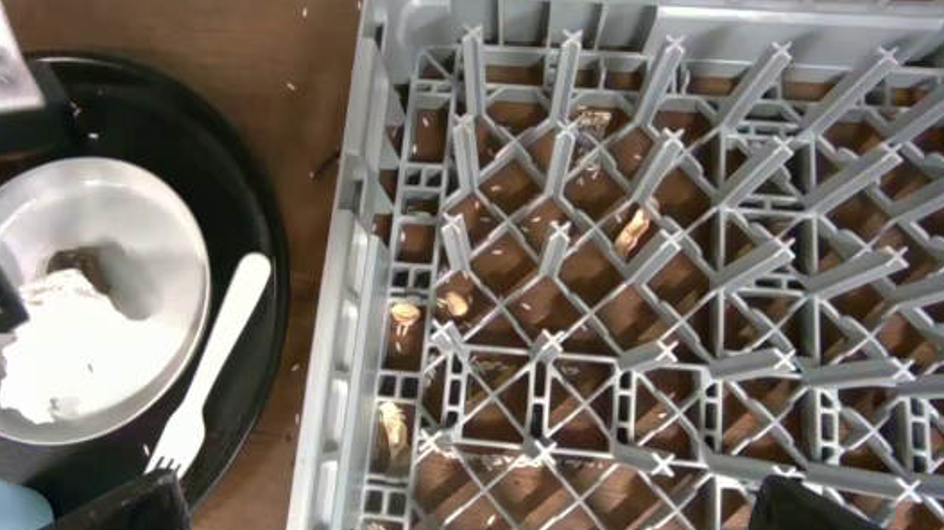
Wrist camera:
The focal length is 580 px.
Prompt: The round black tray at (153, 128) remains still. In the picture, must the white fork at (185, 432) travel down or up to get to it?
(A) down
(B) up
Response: B

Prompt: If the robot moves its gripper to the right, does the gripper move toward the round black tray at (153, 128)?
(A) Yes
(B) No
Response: B

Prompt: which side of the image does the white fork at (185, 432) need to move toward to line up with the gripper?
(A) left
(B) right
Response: B

